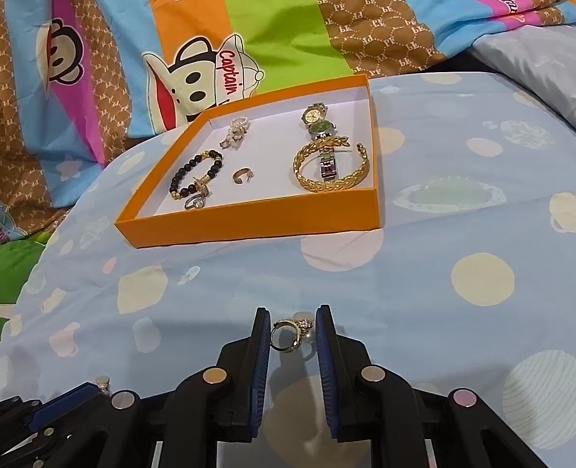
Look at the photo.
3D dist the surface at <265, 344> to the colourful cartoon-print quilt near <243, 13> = 0.511 meters
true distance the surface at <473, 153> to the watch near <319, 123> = 0.144 meters
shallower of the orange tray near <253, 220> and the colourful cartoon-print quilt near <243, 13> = the orange tray
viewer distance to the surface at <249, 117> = 0.350 meters
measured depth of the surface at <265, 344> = 0.098 meters
